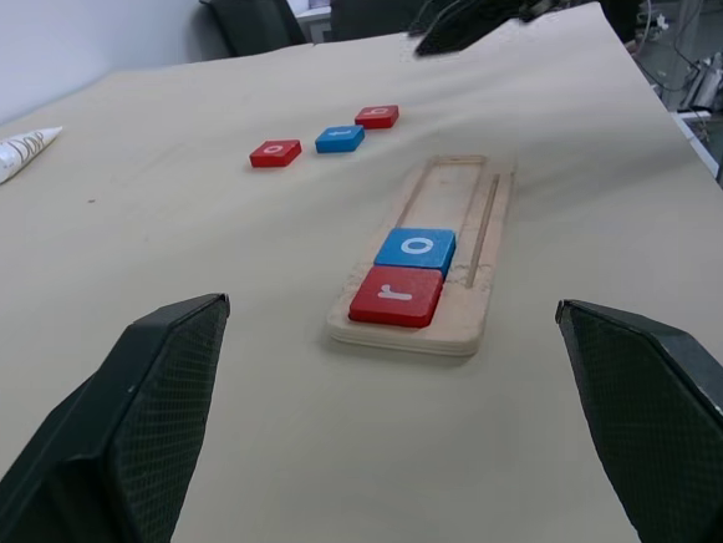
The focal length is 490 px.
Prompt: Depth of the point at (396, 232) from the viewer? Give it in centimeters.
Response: 24.3 cm

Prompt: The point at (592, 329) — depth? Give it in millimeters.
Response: 90 mm

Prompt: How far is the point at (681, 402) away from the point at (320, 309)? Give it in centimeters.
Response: 17.8 cm

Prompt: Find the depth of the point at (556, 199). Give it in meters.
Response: 0.273 m

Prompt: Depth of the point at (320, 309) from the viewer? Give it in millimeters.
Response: 232 mm

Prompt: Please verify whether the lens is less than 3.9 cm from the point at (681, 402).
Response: No

